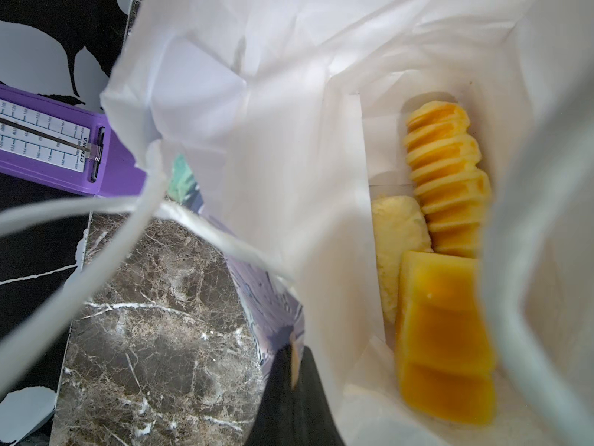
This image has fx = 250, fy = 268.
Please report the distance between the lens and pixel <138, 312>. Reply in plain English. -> That's 311 mm.
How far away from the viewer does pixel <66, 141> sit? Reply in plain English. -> I'd say 224 mm.
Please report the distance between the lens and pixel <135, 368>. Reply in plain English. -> The depth is 308 mm.
